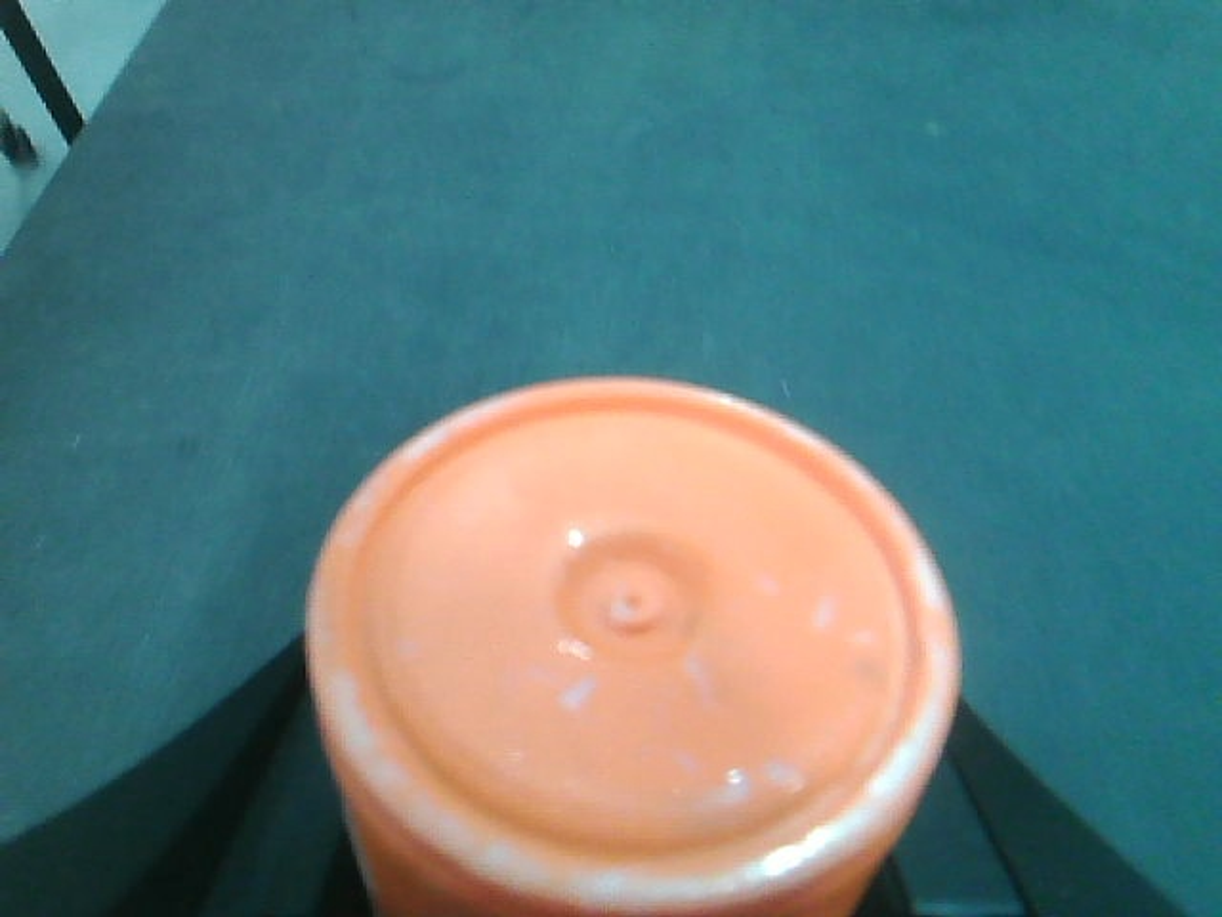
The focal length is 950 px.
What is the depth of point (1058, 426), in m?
0.39
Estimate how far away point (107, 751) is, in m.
0.32
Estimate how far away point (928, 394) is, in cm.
39.7
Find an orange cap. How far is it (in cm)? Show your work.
Pixel: (634, 650)
Edges: (308, 645), (955, 649)
Size in the image = sqrt((955 - 308)^2 + (649 - 645)^2) = 647 px
Real size ≈ 5.1 cm
Distance from the camera = focal length * real size / size in the image = 950 * 5.1 / 647 = 7.5 cm
